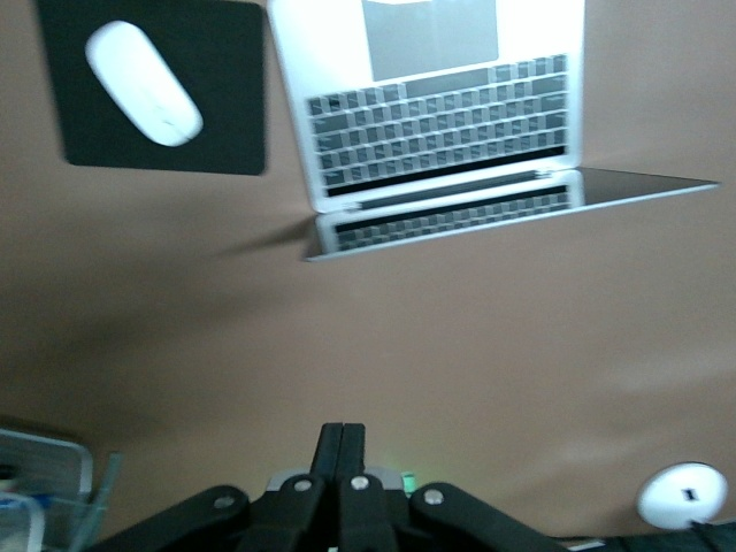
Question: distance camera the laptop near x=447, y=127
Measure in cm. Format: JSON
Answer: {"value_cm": 47.3}

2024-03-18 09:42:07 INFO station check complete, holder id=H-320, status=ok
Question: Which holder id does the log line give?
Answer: The holder id is H-320.

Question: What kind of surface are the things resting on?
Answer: They are on a plain, smooth tan tabletop.

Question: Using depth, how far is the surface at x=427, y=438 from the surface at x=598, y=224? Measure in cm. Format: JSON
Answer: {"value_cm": 36.9}

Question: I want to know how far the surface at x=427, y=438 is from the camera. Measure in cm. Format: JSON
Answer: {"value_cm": 64.2}

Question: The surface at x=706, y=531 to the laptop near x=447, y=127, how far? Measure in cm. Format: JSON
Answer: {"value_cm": 82.4}

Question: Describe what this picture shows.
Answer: An open silver laptop and a white mouse on a dark mouse pad are at the top, with a black gripper at the bottom, a clear container at the lower left and a round white object at the lower right.

